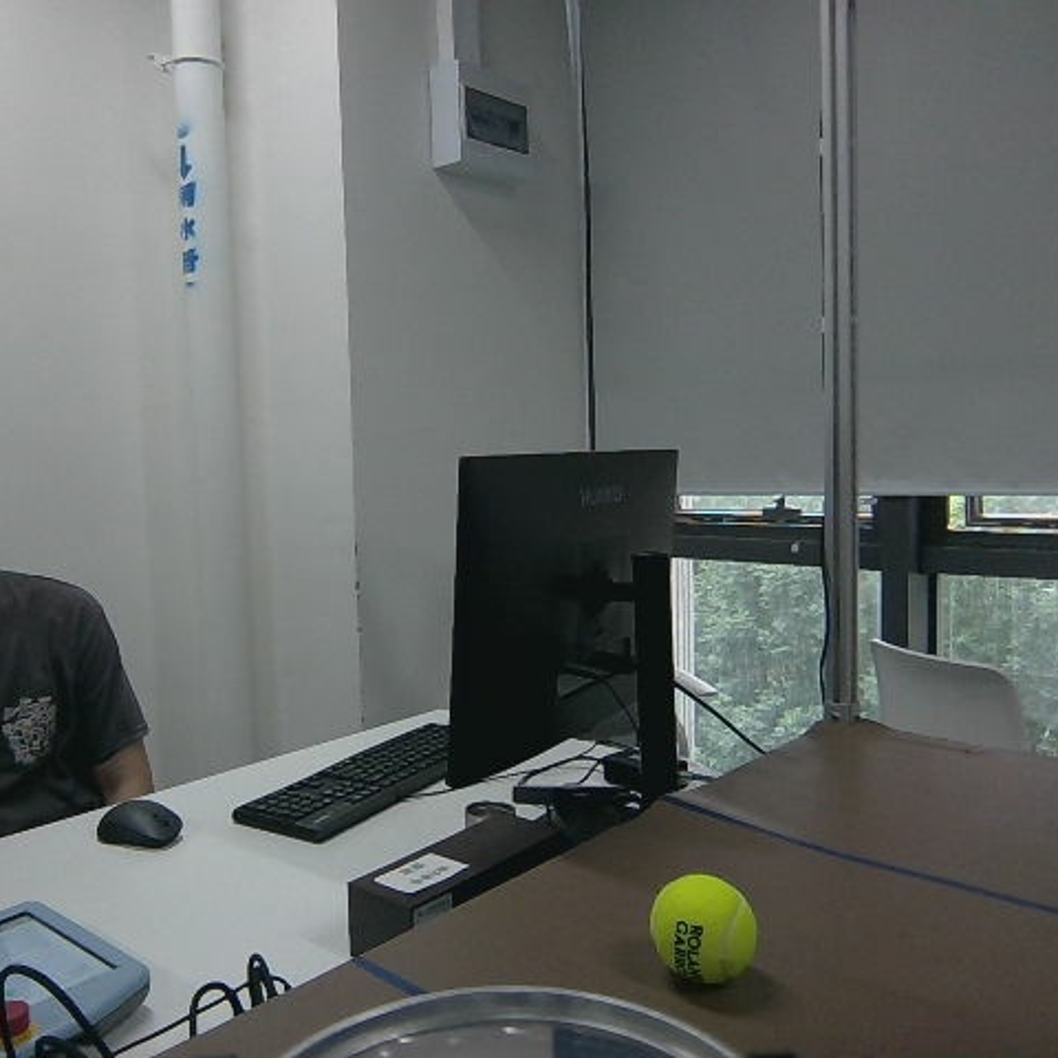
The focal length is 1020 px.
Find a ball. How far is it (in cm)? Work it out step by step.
Position in the image: (699, 915)
Edge pixels: (658, 951), (748, 906)
Span in pixels = sqrt((748 - 658)^2 + (951 - 906)^2) = 101 px
True span ≈ 6.6 cm
Depth = focal length * true span / span in pixels = 1020 * 6.6 / 101 = 66.7 cm
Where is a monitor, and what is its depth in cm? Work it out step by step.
Position in the image: (558, 649)
Edge pixels: (563, 452), (563, 739)
Span in pixels = 739 - 452 = 287 px
True span ≈ 31.8 cm
Depth = focal length * true span / span in pixels = 1020 * 31.8 / 287 = 113.0 cm
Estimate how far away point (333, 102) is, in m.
2.238
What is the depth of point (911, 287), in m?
2.389
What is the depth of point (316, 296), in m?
2.318
